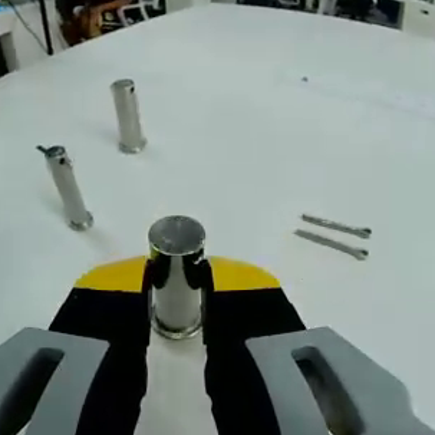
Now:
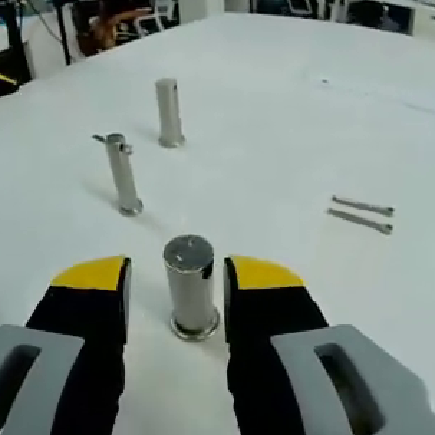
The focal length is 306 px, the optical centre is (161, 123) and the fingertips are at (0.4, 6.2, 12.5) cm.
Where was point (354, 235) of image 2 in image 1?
[325, 259]
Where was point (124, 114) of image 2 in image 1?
[86, 114]
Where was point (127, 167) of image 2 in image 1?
[71, 180]
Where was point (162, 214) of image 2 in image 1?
[115, 227]
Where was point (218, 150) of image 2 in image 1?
[182, 155]
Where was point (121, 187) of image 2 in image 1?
[67, 201]
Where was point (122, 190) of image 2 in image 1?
[69, 204]
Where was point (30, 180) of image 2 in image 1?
out of view
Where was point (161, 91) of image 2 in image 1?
[118, 94]
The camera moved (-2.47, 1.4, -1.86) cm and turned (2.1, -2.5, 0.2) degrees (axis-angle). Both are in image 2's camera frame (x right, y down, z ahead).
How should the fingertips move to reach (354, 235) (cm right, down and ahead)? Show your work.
Same point in image 1: (325, 259)
Lens distortion: noticeable, but triangulation still works here
Corrected for the turn = (325, 259) rotated by (-2.1, 2.5, -0.2) degrees = (346, 276)
Parallax in y = 276 - 235 = 41 px
Pixels from centre = 276 - 123 = 153 px
Depth = (focal length · move down - pixels from centre · move ahead) / parallax = (306 · 1.4 - 153 · (-1.86)) / 41 = (428.4 - (-284.58)) / 41 = 712.98 / 41 = 17.4 cm
Right of the camera ≈ 13.7 cm
Down from the camera ≈ 7.9 cm
From the fingertips = (right, down, depth) - fingertips = (13.7, 7.9, 17.4) - (0.4, 6.2, 12.5) = (13.3, 1.7, 4.9) cm
Between the fingers? no
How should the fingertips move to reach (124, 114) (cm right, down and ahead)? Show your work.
Same point in image 1: (86, 114)
Lens distortion: small
Corrected for the turn = (86, 114) rotated by (-2.1, 2.5, -0.2) degrees = (100, 125)
Parallax in x = 100 - 124 = -24 px
Pixels from centre = 100 - 161 = -61 px
Depth = (focal length · move right - pixels from centre · move ahead) / parallax = (306 · (-2.47) - (-61) · (-1.86)) / (-24) = (-755.82 - 113.46) / (-24) = -869.28 / (-24) = 36.2 cm
Right of the camera = (x - centre x) · depth / focal length = (124 - 161) · 36.2 / 306 = -4.4 cm
Down from the camera = (y - centre y) · depth / focal length = (114 - 123) · 36.2 / 306 = -1.1 cm
From the fingertips = (right, down, depth) - fingertips = (-4.4, -1.1, 36.2) - (0.4, 6.2, 12.5) = (-4.8, -7.3, 23.7) cm
Between the fingers? no
